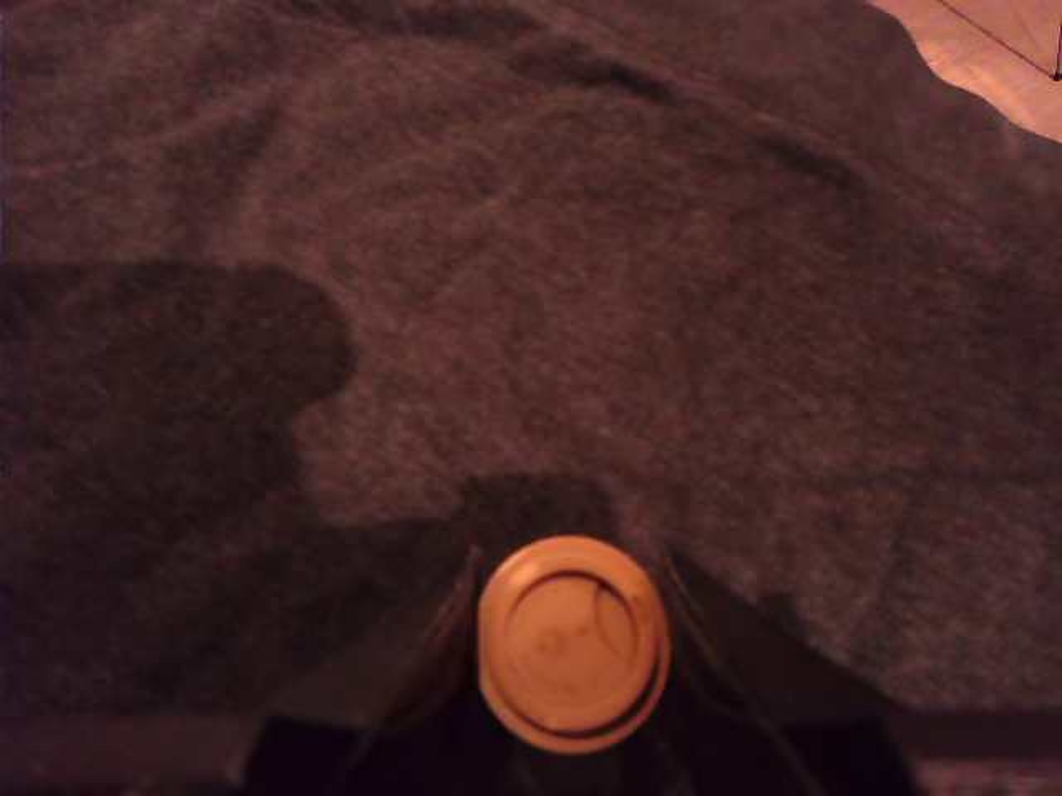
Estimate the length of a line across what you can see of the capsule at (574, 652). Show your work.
True size ~ 2.8 cm
Opposite edges: (574, 536), (574, 753)
Apparent size = 753 - 536 = 217 px
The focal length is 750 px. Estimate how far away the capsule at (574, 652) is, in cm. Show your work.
Distance from the camera = focal length * true size / apparent size = 750 * 2.8 / 217 = 9.7 cm
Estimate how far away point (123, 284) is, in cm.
16.3
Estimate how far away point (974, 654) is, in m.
0.149
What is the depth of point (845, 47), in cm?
22.0
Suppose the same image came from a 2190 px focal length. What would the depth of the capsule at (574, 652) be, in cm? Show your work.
Distance from the camera = focal length * true size / apparent size = 2190 * 2.8 / 217 = 28.3 cm
